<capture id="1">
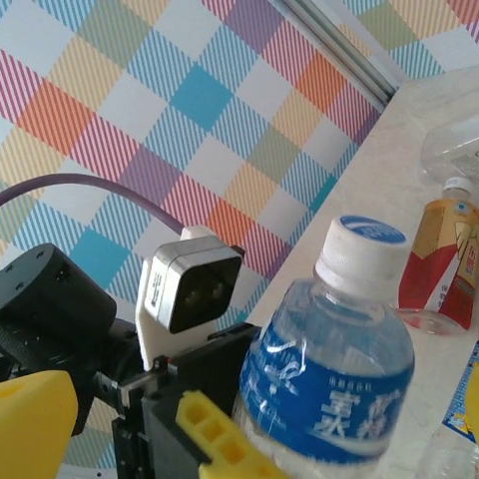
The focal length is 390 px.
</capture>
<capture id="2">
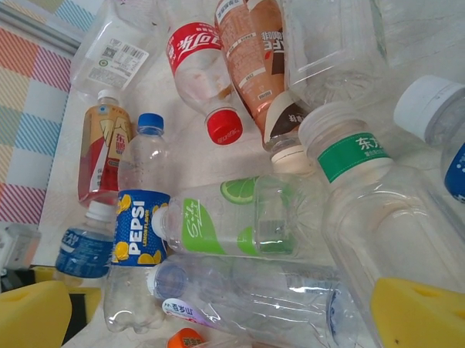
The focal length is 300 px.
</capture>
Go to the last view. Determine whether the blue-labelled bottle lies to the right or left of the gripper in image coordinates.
Left.

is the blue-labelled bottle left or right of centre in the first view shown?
Right.

